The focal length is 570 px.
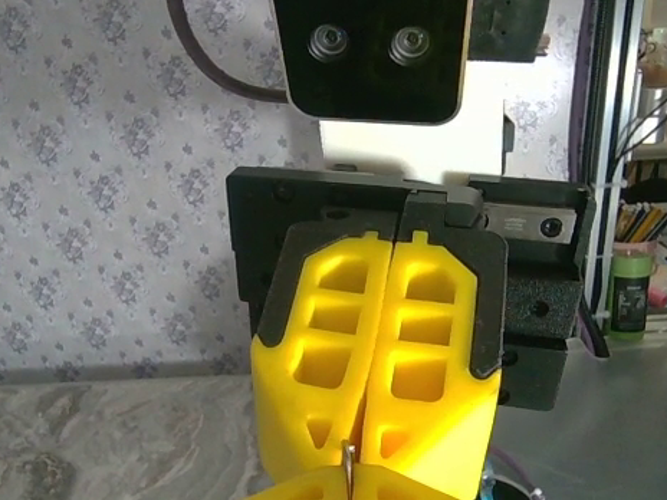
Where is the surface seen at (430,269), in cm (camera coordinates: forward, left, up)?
(12.8, -2.2, -0.4)

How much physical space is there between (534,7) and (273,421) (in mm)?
103

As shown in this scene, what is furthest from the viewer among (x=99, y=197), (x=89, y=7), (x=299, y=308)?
(x=99, y=197)

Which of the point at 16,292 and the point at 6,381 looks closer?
the point at 16,292

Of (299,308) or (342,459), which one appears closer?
(342,459)

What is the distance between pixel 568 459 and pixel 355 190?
0.480 m

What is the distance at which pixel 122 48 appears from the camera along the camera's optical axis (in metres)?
0.654

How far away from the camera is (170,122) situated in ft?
2.234

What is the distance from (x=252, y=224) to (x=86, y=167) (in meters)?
0.615

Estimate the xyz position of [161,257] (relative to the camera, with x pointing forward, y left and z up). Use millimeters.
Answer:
(740, 224, -11)

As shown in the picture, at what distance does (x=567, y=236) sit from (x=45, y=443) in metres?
0.627

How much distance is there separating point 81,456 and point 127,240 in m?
0.276

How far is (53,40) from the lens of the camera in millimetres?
653

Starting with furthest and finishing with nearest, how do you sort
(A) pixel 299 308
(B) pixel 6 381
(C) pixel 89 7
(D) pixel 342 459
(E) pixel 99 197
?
1. (B) pixel 6 381
2. (E) pixel 99 197
3. (C) pixel 89 7
4. (A) pixel 299 308
5. (D) pixel 342 459

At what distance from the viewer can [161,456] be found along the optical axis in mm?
571

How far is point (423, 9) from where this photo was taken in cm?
12.0

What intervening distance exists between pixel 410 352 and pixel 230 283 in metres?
0.657

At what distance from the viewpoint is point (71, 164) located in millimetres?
702

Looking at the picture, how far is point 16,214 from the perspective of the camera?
0.726 meters

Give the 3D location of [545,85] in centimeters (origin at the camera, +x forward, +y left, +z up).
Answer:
(65.0, -24.1, 18.6)

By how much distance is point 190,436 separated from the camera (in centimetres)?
59.9

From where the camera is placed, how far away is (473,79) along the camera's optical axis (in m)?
0.158
